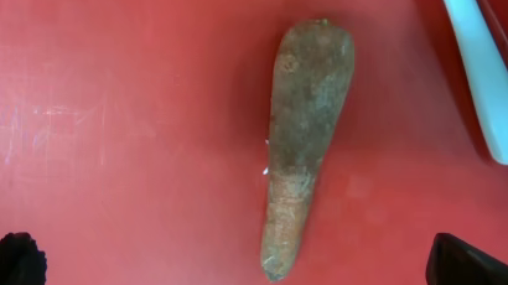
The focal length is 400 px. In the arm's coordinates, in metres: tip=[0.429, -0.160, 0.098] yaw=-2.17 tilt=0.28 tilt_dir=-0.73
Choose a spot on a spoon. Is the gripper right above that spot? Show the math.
Spoon: at (465, 11)
Spot straight below the gripper: (226, 143)
Gap right in the picture ≈ 0.106 m
Gap up in the picture ≈ 0.064 m
Picture right, in the arm's axes = (cos(yaw), sin(yaw)) = (cos(-2.17), sin(-2.17)) = (-0.564, -0.826)
Picture up, in the arm's axes = (-sin(yaw), cos(yaw)) = (0.826, -0.564)
Move = gap right * picture right + gap up * picture up = 0.106 * (-0.564, -0.826) + 0.064 * (0.826, -0.564) = (-0.007, -0.124) m
Goal = tip + move = (0.429, -0.160) + (-0.007, -0.124) = (0.422, -0.284) m
Length of the move = sqrt((-0.007)^2 + (-0.124)^2) = 0.124 m
Lined up (within 0.02 m)? 0.124 >= 0.02, so no
